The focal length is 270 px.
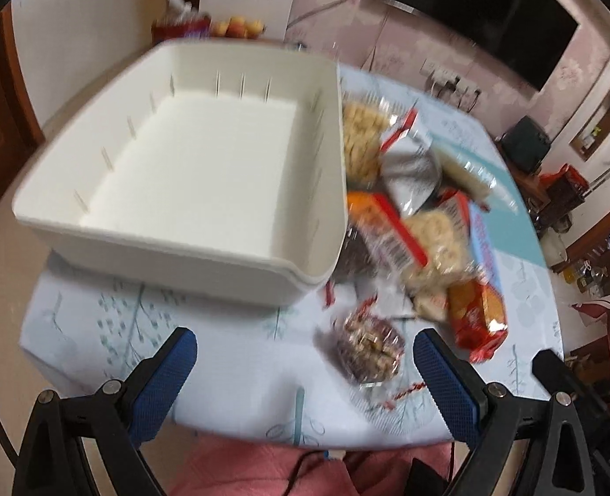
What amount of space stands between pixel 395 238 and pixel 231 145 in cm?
23.5

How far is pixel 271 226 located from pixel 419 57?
58.32 inches

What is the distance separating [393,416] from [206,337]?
174mm

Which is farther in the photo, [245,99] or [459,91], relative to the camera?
[459,91]

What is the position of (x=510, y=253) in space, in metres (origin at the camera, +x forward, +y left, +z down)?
(0.355, -0.339, 0.006)

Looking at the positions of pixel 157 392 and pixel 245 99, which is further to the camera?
pixel 245 99

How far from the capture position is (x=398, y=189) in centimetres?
26.5

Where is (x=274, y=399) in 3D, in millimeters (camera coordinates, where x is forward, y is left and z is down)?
(189, 24, 118)

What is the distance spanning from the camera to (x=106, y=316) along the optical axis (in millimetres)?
183

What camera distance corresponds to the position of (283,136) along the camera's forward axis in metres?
0.360

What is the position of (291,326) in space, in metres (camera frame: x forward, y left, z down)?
(0.222, 0.011, 0.066)

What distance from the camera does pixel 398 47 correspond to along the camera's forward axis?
110.0 centimetres

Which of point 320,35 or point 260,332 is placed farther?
point 320,35

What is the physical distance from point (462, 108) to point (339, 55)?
0.800 metres

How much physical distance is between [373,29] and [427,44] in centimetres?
30.4

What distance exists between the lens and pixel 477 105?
124.6 centimetres

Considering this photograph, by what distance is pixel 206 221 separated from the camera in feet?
0.847

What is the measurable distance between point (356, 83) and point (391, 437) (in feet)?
2.071

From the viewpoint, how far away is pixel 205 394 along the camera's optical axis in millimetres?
178

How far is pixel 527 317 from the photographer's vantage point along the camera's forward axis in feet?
0.979

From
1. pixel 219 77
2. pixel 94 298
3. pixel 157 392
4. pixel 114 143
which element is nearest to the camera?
pixel 157 392

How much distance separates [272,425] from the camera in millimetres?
176

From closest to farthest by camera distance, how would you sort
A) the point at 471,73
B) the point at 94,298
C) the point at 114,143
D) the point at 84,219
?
the point at 94,298 → the point at 84,219 → the point at 114,143 → the point at 471,73
